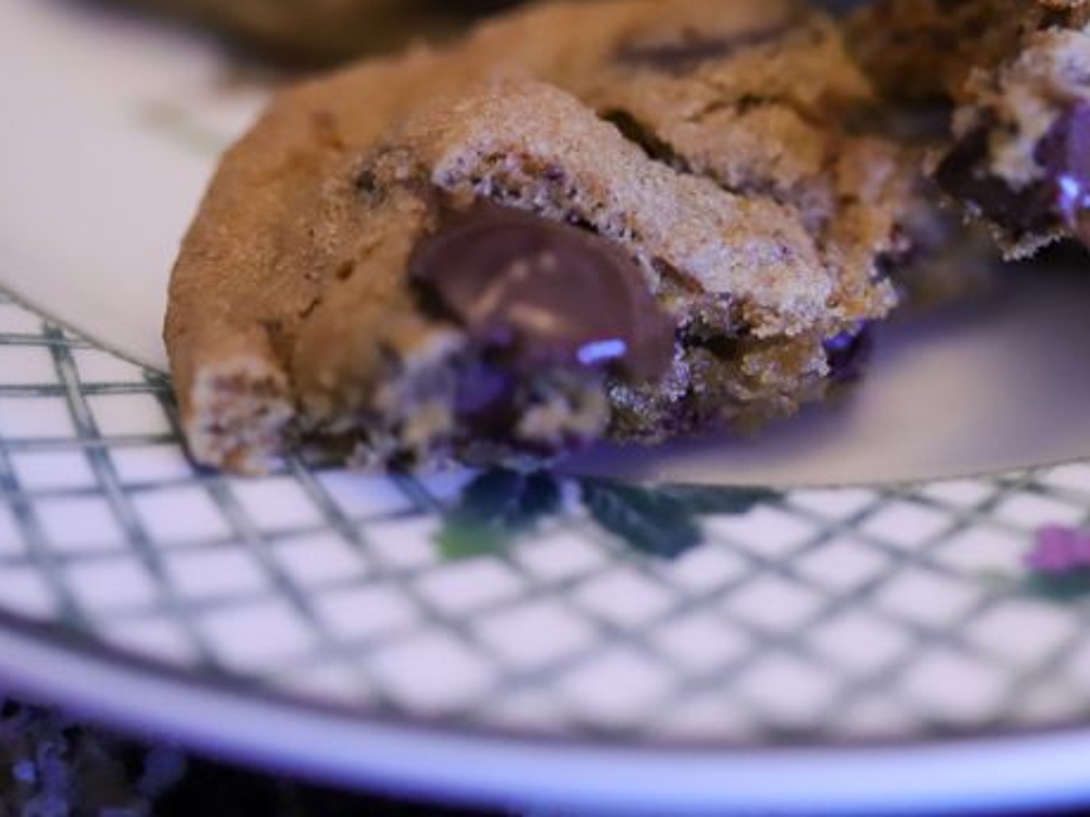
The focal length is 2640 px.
How long do you think the chocolate chip at (x=542, y=295) is? I need it in cm.
Answer: 1.8 cm
